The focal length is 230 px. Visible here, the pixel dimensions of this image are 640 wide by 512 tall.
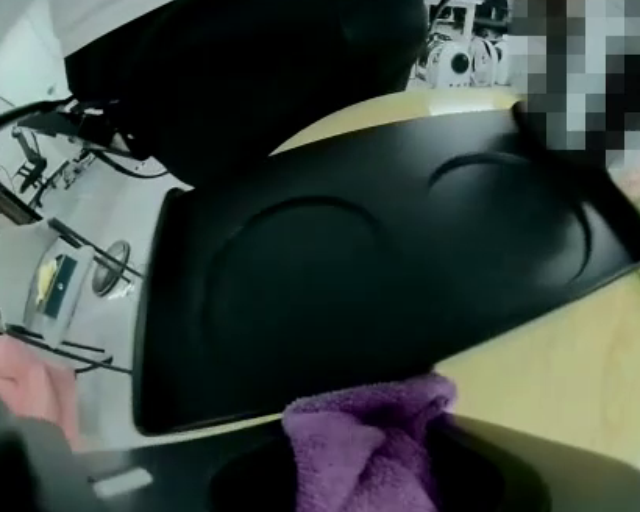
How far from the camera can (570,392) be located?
84 mm

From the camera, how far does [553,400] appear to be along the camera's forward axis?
0.285ft

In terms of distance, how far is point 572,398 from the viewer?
81 mm

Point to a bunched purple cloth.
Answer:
(364, 481)

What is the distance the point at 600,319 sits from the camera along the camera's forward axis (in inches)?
3.70

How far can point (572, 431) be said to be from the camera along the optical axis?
2.77 inches
